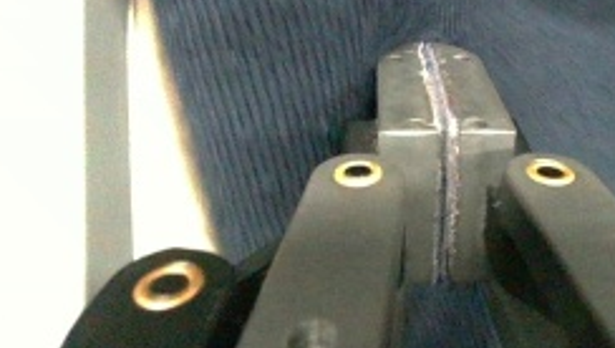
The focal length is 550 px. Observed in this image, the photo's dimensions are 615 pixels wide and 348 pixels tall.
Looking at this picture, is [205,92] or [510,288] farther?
[205,92]

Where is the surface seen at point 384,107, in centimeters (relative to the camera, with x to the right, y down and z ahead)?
(1.4, -1.2, 9.8)

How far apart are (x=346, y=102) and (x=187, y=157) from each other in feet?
0.147

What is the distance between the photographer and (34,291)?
5.96 inches

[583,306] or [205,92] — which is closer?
[583,306]

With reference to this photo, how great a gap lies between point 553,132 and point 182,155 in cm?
10.7

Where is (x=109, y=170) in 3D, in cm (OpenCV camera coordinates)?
(-5.0, -0.1, 15.2)

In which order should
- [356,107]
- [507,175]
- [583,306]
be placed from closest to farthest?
[583,306]
[507,175]
[356,107]

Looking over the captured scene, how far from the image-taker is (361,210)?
0.074 m

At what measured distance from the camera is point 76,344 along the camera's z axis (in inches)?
2.35

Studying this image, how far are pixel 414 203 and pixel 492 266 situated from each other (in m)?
0.016

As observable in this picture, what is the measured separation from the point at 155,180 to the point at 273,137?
0.117 feet

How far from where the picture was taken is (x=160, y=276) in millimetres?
68

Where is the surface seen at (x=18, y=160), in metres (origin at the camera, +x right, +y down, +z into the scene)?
(-0.074, -0.004, 0.155)

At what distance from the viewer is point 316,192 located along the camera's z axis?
0.079m

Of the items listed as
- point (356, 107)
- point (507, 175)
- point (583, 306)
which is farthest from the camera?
point (356, 107)

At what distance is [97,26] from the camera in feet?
0.505

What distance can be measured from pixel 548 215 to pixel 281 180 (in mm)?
82

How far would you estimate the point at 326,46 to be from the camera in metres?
0.137

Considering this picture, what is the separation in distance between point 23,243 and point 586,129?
0.160 m

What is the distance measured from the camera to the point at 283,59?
0.135 meters

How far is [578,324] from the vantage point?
56mm

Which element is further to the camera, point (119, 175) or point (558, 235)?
point (119, 175)
